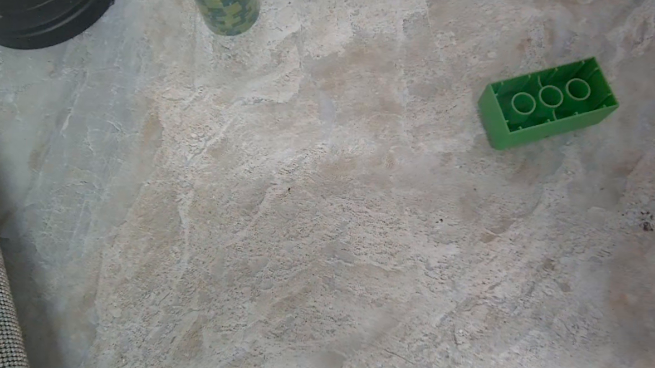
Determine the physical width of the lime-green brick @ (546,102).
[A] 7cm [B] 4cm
[B] 4cm
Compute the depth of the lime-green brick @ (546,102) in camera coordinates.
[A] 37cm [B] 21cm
[B] 21cm
